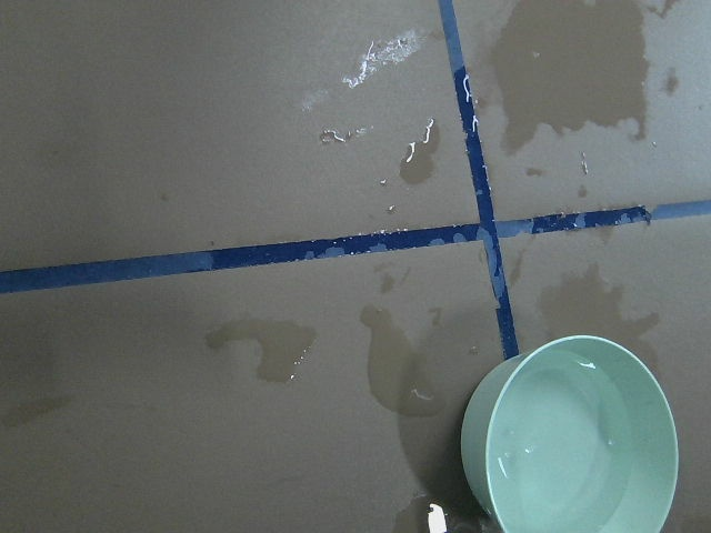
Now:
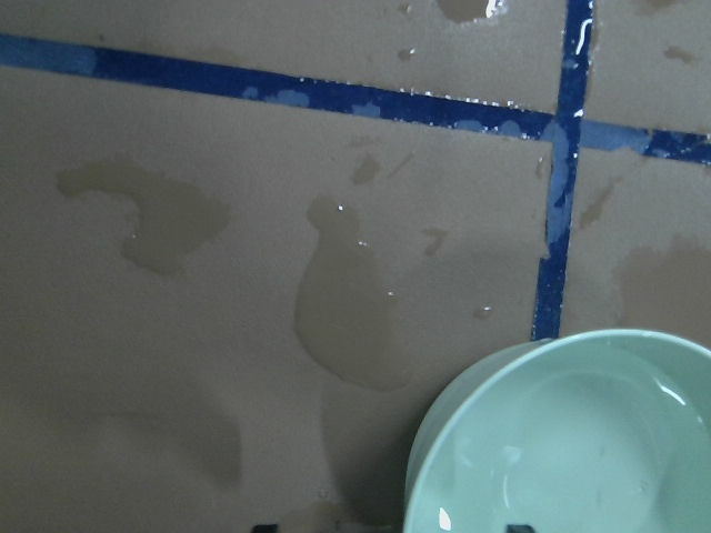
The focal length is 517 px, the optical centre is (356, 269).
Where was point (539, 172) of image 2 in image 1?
[481, 259]
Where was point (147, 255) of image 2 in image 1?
[272, 373]
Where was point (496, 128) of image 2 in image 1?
[451, 239]
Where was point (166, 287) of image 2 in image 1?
[288, 389]
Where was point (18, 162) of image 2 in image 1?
[178, 336]
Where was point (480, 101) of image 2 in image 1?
[438, 226]
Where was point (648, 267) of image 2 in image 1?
[553, 296]
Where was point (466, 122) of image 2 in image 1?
[434, 241]
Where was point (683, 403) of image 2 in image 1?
[596, 369]
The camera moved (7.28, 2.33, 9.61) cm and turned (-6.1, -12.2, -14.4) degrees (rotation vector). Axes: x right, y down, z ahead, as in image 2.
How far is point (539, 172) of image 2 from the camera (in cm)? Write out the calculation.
Same point in image 1: (481, 259)
Lens distortion: small
With the camera's turn undone = (481, 259) rotated by (6.1, 12.2, 14.4) degrees = (611, 250)
Disparity in y = 250 - 172 = 78 px
Pixels from centre = 250 - 269 = -19 px
Depth = (focal length · move down - pixels from centre · move ahead) / disparity = (517 · 2.33 - (-19) · 9.61) / 78 = (1204.61 - (-182.59)) / 78 = 1387.2 / 78 = 17.8 cm
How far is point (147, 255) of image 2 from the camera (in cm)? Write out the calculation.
Same point in image 1: (272, 373)
Lens distortion: small
With the camera's turn undone = (272, 373) rotated by (6.1, 12.2, 14.4) degrees = (366, 306)
Disparity in x = 366 - 147 = 219 px
Pixels from centre = 366 - 356 = 10 px
Depth = (focal length · move right - pixels from centre · move ahead) / disparity = (517 · 7.28 - 10 · 9.61) / 219 = (3763.76 - 96.1) / 219 = 3667.66 / 219 = 16.7 cm
